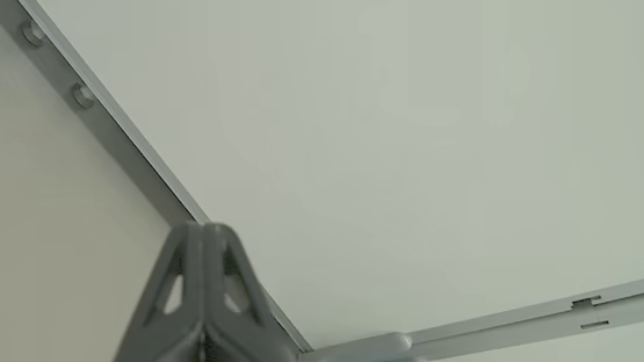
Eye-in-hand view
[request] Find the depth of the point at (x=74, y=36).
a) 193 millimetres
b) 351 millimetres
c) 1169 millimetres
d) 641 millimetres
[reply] d
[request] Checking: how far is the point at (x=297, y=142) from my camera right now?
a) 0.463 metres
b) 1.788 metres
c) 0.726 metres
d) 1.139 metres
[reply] c
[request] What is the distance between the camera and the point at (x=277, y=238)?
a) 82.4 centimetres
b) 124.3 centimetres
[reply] a
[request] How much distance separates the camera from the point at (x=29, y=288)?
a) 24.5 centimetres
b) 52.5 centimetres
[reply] b
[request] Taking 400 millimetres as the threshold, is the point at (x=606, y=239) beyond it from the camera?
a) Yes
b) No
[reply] a
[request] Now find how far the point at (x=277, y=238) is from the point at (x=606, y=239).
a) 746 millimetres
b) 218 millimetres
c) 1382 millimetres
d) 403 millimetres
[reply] d
